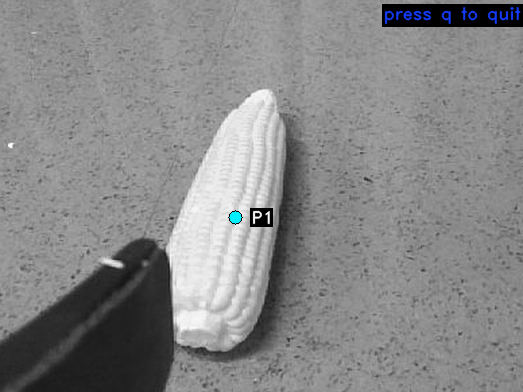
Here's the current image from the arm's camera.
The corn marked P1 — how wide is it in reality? 0.049 m
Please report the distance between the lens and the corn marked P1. 0.320 m
